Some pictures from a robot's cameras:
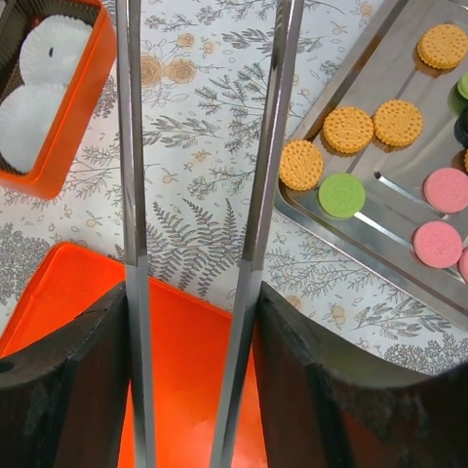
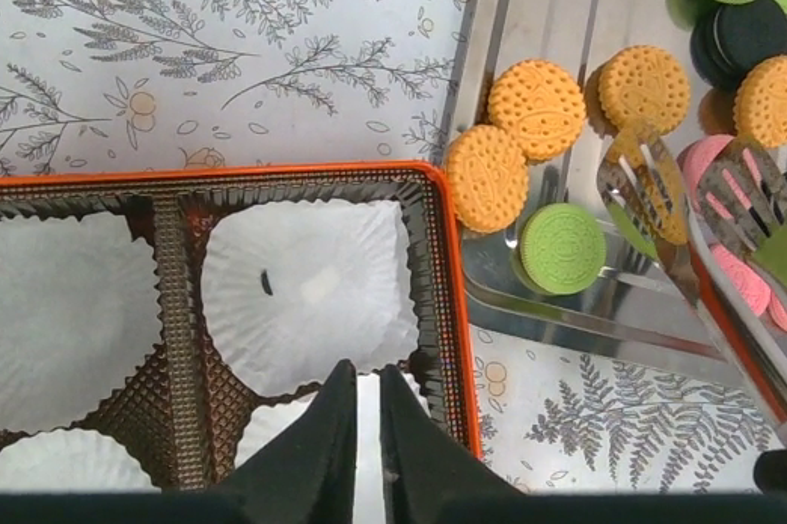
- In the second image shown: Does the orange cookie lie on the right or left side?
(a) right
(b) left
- a
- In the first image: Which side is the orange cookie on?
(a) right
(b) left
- a
